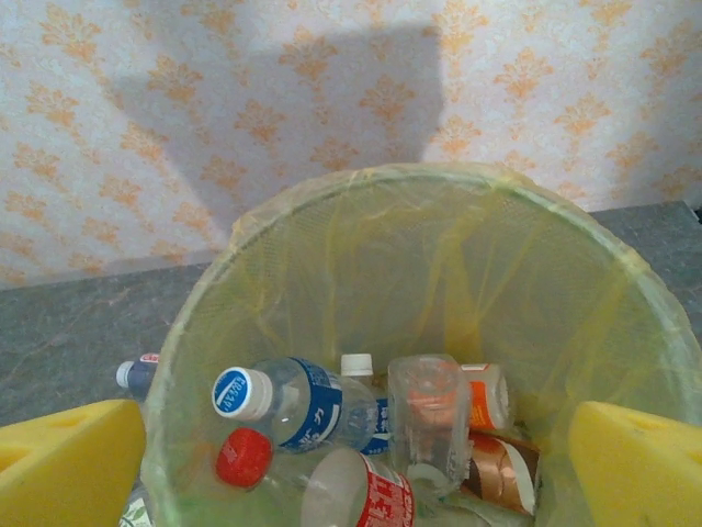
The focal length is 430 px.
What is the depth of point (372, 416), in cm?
37.6
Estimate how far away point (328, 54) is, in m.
0.420
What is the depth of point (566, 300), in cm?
27.4
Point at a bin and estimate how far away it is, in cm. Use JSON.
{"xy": [393, 260], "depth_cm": 34.2}
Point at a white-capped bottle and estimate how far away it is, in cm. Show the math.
Pixel: (289, 397)
Opposite edges: (277, 446), (312, 363)
Size in pixels = sqrt((312 - 277)^2 + (446 - 363)^2) = 90 px
Physical size: about 5.9 cm
Distance = focal length * physical size / size in pixels = 430 * 5.9 / 90 = 28.2 cm
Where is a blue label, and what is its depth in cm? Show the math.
Pixel: (320, 423)
Opposite edges: (307, 451), (318, 367)
Size in pixels = sqrt((318 - 307)^2 + (451 - 367)^2) = 85 px
Physical size: about 5.6 cm
Distance = focal length * physical size / size in pixels = 430 * 5.6 / 85 = 28.3 cm
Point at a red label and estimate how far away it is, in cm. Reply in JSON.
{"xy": [388, 507], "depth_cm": 27.4}
